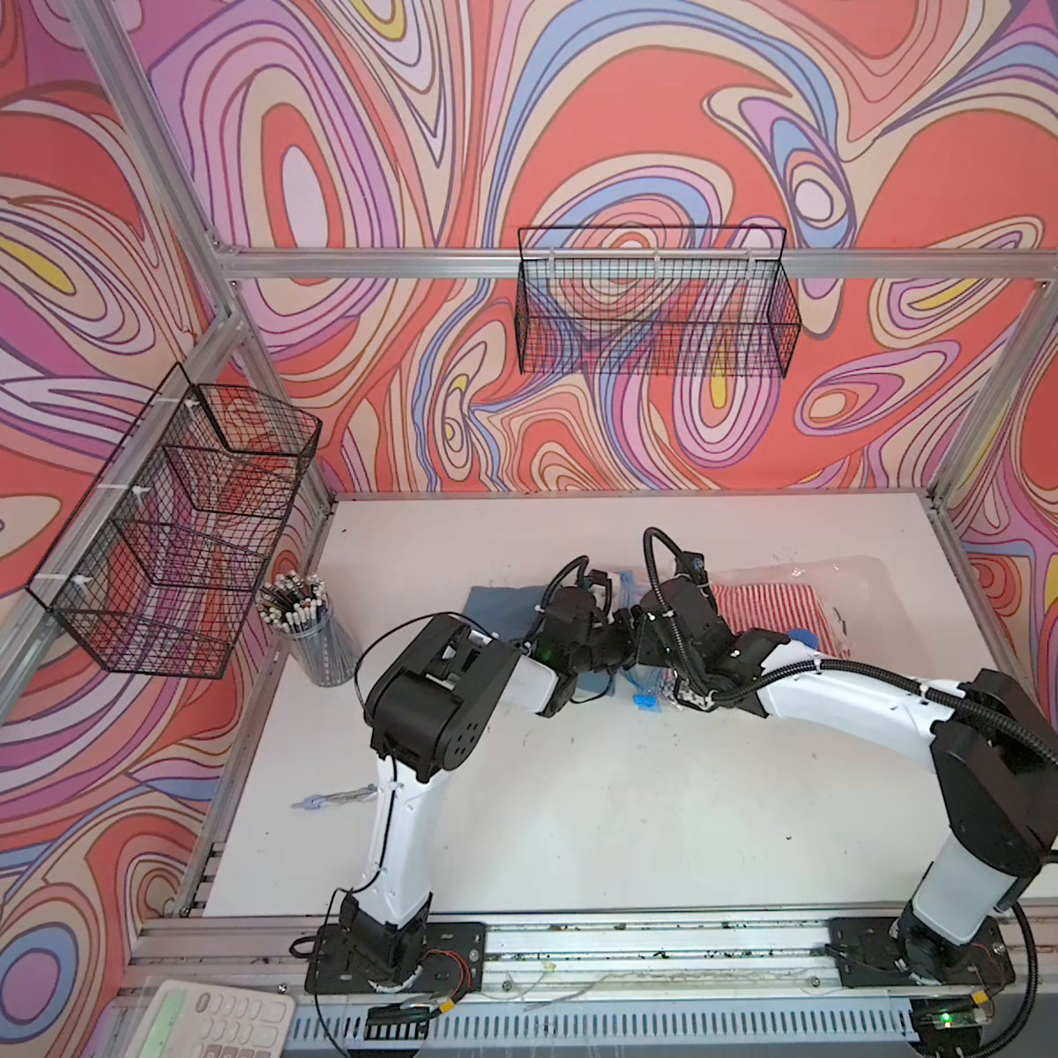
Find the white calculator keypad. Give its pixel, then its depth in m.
(181, 1009), 0.691 m
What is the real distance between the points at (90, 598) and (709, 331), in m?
0.88
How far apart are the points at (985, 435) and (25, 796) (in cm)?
139.7
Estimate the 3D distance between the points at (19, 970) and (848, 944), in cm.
84.5
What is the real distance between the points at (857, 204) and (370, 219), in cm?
66.6
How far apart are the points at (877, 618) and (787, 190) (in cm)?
65.2
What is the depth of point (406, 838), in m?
0.60
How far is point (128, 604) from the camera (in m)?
0.72
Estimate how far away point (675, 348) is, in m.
1.04
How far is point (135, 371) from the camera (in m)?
0.78
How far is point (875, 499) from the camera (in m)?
1.27
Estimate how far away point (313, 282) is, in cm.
94.9
